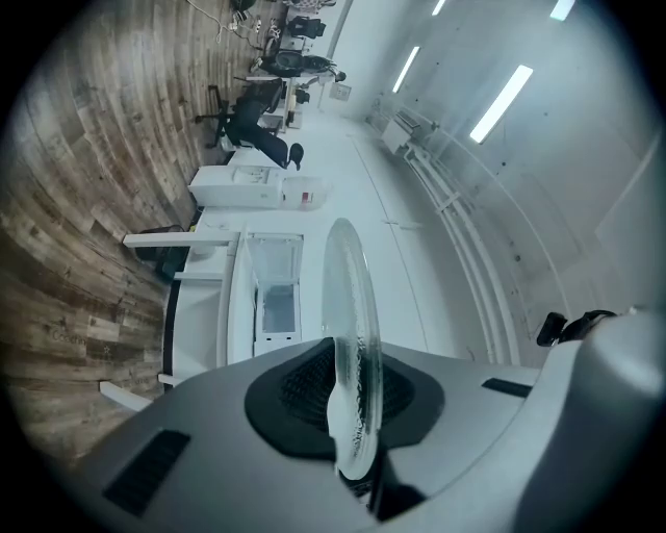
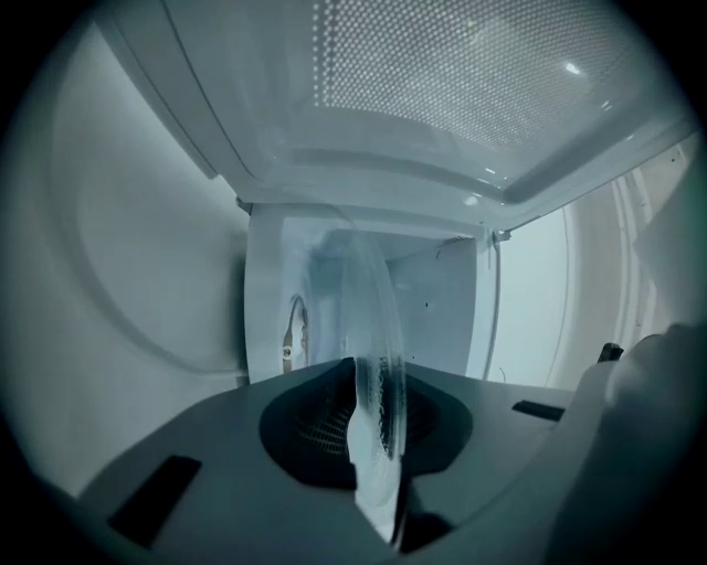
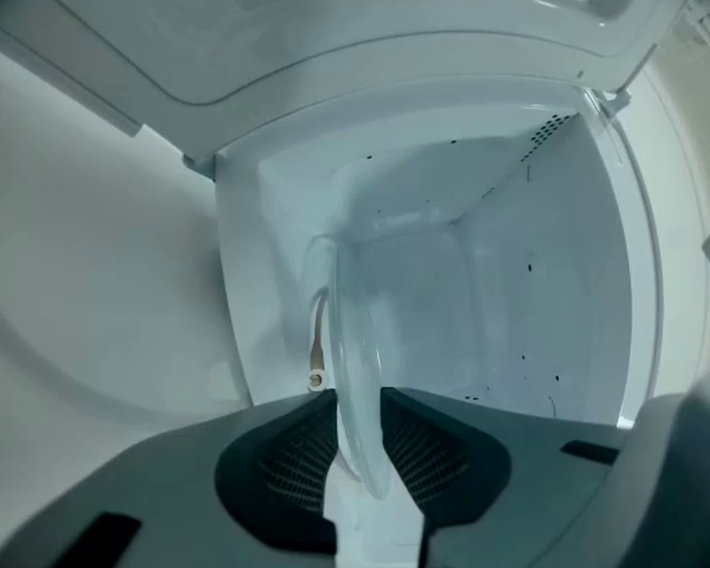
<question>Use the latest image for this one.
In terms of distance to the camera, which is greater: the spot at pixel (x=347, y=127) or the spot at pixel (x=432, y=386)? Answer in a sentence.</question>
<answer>The farther one is the spot at pixel (x=432, y=386).</answer>
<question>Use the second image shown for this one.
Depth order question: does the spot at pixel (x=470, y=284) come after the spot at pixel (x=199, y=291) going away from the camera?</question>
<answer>Yes</answer>
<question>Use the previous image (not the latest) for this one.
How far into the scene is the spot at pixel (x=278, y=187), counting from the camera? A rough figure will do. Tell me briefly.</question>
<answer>Depth: 0.1 m.</answer>
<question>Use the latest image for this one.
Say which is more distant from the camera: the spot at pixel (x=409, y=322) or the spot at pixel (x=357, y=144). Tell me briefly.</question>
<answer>The spot at pixel (x=409, y=322), by depth.</answer>
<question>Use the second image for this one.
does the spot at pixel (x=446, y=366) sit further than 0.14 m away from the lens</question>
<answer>Yes</answer>
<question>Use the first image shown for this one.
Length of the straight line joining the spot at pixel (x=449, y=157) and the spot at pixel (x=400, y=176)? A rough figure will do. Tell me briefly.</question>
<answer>1.1 m or so.</answer>
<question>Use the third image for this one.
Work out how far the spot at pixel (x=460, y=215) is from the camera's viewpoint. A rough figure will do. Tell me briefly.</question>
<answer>Approximately 0.3 m.</answer>
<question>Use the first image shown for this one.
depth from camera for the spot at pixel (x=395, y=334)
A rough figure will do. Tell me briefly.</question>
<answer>Roughly 1.3 m.</answer>
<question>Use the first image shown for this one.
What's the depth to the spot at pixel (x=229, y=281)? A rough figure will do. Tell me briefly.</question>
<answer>0.6 m or so.</answer>
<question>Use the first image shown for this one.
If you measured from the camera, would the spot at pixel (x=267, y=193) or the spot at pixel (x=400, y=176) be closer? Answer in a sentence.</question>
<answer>That would be the spot at pixel (x=267, y=193).</answer>
